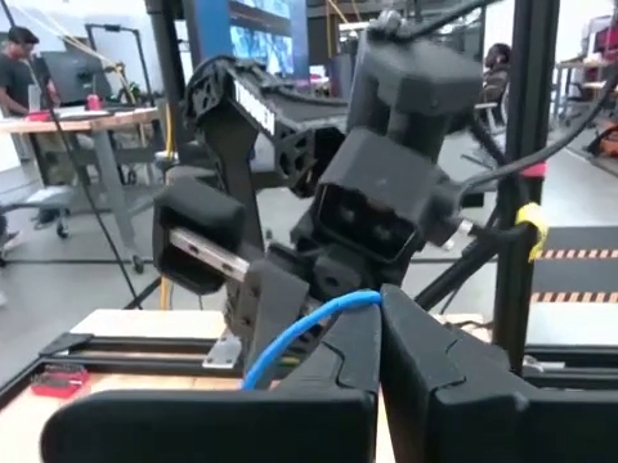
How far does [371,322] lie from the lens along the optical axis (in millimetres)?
81

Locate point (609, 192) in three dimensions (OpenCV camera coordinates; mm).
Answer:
(2472, -324, 3223)

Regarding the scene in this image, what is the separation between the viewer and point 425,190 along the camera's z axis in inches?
6.64

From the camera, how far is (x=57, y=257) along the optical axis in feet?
9.896

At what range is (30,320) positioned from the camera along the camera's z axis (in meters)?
2.283

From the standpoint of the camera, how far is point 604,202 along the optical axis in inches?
118.73

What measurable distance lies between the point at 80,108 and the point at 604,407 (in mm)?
3308

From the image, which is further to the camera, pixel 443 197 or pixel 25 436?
pixel 25 436

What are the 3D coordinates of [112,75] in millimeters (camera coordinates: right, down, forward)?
(-1604, -1284, 3550)

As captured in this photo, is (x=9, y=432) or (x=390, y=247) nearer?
(x=390, y=247)

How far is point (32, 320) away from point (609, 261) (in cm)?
311.7

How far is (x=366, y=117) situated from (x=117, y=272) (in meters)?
2.832

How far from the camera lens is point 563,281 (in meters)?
2.028

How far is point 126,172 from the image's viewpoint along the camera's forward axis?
3.265 meters

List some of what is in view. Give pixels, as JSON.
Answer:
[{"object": "blue cord", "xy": [294, 333]}]

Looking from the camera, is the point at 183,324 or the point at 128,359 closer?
the point at 128,359

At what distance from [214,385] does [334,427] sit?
0.641 m

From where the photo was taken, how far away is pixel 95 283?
2.622 metres
